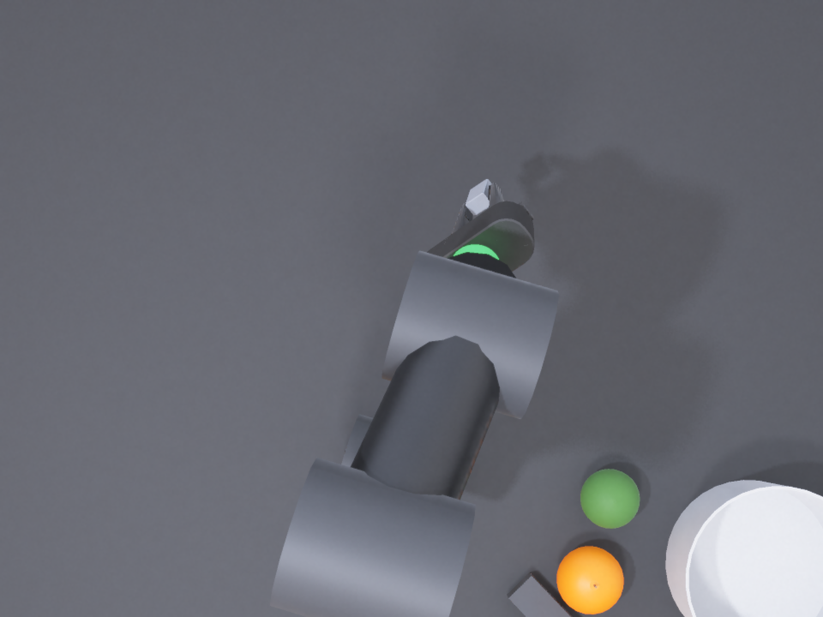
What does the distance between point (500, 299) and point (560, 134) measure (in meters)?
0.551

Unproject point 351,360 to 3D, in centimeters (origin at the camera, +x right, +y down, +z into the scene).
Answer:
(-7.1, 6.1, 132.0)

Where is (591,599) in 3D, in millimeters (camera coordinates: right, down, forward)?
(198, 320, 1230)

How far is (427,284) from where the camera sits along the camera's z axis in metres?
0.833

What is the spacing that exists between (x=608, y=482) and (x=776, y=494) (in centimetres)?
21.1

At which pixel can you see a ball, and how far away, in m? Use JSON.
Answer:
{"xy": [609, 499], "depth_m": 1.238}

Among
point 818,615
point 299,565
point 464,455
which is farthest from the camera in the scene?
point 818,615

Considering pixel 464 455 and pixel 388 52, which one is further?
pixel 388 52

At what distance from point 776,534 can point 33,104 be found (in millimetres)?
1014

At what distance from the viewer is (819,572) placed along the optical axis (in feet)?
4.232

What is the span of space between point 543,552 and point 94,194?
2.228 feet

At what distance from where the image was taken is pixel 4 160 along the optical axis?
134.3 cm

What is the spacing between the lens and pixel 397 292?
1324 millimetres

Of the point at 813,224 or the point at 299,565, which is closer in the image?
the point at 299,565

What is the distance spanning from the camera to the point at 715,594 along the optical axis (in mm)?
1290

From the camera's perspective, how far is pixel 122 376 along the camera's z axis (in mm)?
1323

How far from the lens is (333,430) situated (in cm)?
131.4

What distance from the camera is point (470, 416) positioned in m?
0.796
